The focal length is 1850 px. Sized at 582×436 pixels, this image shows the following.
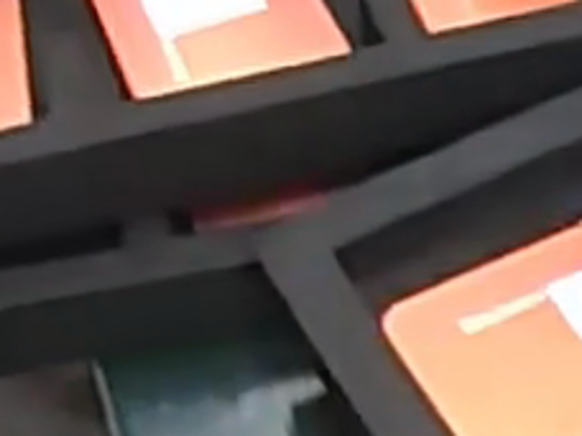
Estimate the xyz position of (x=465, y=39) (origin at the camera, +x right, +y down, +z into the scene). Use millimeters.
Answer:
(58, -59, 615)

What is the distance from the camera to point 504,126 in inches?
23.11

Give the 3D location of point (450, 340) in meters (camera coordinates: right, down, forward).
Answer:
(0.047, 0.036, 0.542)

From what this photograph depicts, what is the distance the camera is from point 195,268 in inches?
23.36

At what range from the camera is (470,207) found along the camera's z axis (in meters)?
0.572

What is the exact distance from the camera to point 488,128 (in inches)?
23.13

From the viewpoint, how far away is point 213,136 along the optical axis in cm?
60.5

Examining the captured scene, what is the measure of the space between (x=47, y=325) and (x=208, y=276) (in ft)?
0.186

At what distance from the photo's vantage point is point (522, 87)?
599 millimetres

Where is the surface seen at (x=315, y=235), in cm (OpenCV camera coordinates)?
(0.7, 0.5, 56.2)

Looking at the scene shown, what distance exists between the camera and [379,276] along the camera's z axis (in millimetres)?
558

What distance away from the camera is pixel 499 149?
583 millimetres

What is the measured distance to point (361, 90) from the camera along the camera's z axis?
60.8 centimetres
